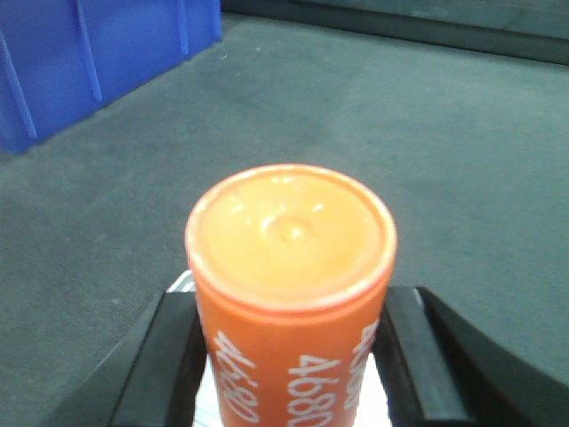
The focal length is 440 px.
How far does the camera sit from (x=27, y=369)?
26.8 centimetres

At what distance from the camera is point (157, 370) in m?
0.081

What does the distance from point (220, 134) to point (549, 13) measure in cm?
56.6

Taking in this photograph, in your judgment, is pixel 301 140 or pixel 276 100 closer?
pixel 301 140

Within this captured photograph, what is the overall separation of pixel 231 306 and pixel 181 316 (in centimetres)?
2.5

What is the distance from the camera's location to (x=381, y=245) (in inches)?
3.28

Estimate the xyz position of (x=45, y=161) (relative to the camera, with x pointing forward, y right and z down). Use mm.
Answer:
(451, -243, -38)

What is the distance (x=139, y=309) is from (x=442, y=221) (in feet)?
0.873

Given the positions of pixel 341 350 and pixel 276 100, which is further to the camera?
pixel 276 100

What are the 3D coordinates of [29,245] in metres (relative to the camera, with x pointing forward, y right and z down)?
(0.354, -0.203, 0.037)

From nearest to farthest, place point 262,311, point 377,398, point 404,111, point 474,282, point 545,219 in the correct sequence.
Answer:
point 262,311, point 377,398, point 474,282, point 545,219, point 404,111

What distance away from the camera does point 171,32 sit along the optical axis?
0.633 m

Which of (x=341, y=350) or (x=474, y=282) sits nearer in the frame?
(x=341, y=350)

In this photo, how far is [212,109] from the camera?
0.563m

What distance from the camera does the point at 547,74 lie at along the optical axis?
692mm

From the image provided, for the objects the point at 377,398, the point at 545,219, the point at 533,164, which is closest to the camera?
the point at 377,398

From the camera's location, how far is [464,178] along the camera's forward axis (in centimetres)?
45.8

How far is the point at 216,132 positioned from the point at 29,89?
191 millimetres

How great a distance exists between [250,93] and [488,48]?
43.0cm

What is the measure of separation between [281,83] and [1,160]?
0.362 metres

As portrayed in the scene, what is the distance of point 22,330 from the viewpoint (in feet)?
0.951

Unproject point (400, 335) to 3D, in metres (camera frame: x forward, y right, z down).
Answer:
(0.093, 0.024, 0.029)

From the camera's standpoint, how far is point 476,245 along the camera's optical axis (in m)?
0.375
